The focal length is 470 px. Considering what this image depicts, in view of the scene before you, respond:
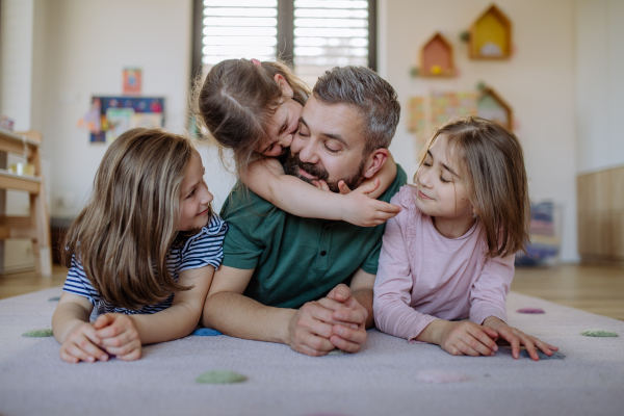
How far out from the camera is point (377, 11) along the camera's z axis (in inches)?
163

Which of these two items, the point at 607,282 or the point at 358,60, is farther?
the point at 358,60

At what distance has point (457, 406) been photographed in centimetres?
61

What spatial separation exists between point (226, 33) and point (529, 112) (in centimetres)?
270

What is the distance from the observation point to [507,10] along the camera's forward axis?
4.03 metres

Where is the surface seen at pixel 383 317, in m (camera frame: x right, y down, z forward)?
(0.16, 0.25, 1.09)

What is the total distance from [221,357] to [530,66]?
162 inches

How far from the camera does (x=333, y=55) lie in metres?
4.10

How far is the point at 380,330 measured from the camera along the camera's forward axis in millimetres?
1139

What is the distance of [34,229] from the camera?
2.67 m

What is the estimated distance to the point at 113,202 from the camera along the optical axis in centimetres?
98

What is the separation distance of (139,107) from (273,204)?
3.13 m

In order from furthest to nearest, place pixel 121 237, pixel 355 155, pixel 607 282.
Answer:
pixel 607 282, pixel 355 155, pixel 121 237

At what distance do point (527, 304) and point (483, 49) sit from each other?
289 cm

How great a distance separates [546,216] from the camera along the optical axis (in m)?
3.77

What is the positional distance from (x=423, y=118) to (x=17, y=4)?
3226 mm

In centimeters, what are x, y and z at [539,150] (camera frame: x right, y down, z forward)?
(198, -50, 413)

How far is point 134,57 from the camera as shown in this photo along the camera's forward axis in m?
3.90

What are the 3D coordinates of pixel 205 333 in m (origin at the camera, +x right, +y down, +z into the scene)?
(-0.24, 0.28, 1.06)

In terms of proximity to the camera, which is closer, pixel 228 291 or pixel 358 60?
pixel 228 291

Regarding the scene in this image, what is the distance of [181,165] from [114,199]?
0.49ft

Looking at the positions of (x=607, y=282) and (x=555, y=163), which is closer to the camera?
(x=607, y=282)

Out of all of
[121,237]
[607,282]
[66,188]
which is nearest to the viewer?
[121,237]
